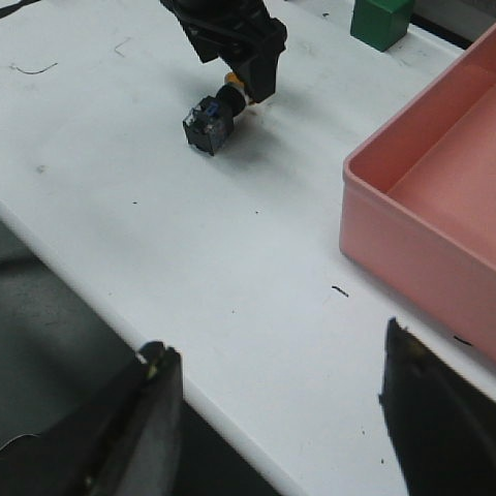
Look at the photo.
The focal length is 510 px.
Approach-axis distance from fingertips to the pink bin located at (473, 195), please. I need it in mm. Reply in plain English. Moving straight along its axis, the tool tip reaches the level of the pink bin located at (473, 195) after 344 millimetres.
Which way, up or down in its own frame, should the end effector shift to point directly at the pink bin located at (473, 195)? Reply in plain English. For pointing at the pink bin located at (473, 195), the required vertical shift in the tool frame is down.
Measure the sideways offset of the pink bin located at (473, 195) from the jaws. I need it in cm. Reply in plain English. The lateral shift required before the jaws line up with the pink bin located at (473, 195) is 17.7 centimetres right.
